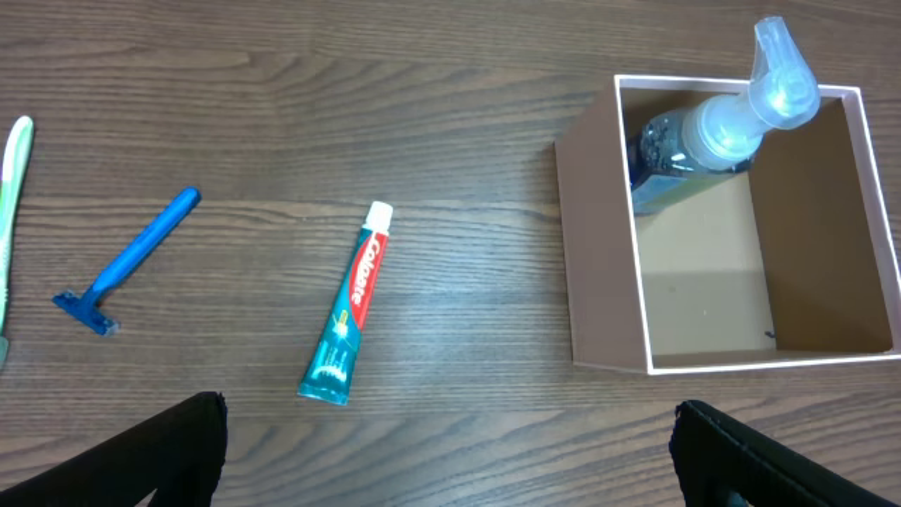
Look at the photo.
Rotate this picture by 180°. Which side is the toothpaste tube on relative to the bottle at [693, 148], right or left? right
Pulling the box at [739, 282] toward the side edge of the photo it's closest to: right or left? right
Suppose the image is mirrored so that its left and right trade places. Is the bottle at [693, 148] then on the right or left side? left
